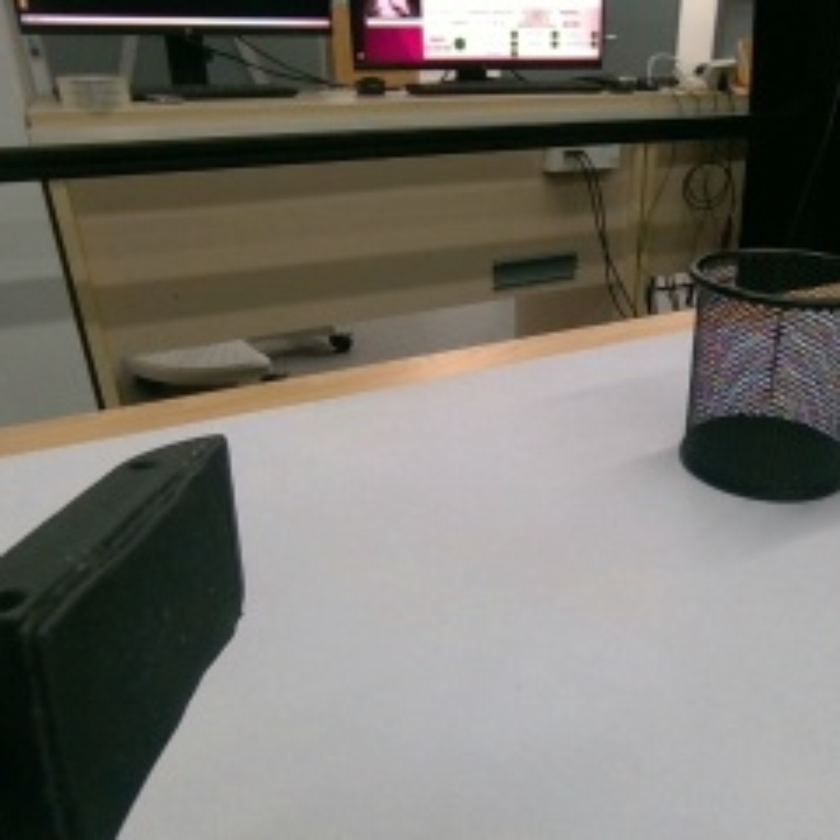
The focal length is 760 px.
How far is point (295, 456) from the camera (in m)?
0.396
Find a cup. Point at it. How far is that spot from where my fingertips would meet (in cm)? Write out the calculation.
Where the fingertips would meet: at (566, 469), depth ≈ 11.4 cm
Cup: at (785, 302), depth ≈ 30.7 cm
Forward = object depth - fingertip depth = 30.7 - 11.4 = 19.3 cm
Right of the fingertips ≈ 10.5 cm
Down from the fingertips ≈ -5.5 cm
Straight-line distance = √(forward² + right² + down²) = √(19.3² + 10.5² + (-5.5)²) = 22.6 cm
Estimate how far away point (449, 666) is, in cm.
25.7
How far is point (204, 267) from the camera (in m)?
1.387
